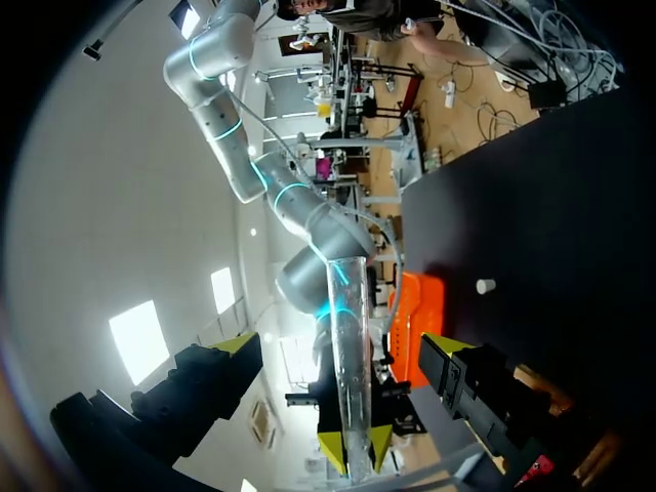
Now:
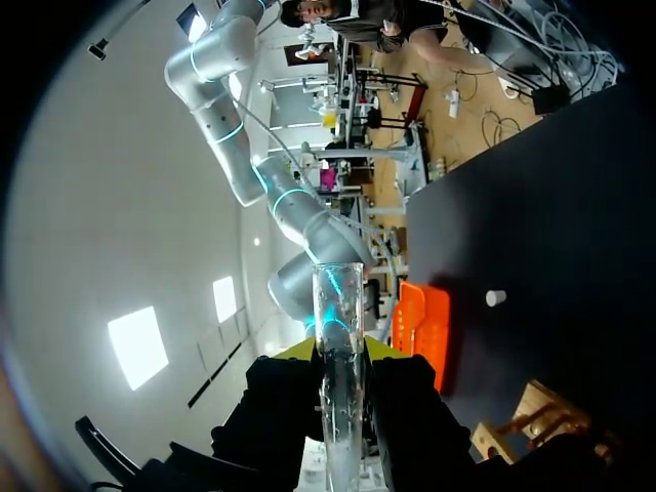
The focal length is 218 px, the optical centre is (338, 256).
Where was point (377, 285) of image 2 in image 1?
[374, 273]
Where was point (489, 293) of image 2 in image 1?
[479, 282]
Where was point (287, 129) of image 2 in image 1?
[282, 119]
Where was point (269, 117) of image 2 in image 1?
[263, 108]
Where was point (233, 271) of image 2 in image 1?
[230, 262]
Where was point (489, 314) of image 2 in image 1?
[482, 302]
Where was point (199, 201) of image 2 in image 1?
[195, 193]
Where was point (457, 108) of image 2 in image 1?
[453, 98]
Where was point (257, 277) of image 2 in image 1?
[255, 267]
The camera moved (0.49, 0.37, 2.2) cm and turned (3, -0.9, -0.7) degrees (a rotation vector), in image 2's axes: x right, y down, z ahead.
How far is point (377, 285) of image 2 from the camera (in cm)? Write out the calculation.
In image 1: (374, 273)
Lens distortion: small
Corrected for the turn = (374, 273) rotated by (-3, 0.9, 0.7) degrees = (377, 285)
Parallax in x = 377 - 377 = 0 px, too small to triangulate
Estimated depth: about 254.9 cm
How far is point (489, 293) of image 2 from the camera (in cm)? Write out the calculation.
In image 1: (479, 282)
Lens distortion: too large to triangulate
Estimated depth: about 24.9 cm
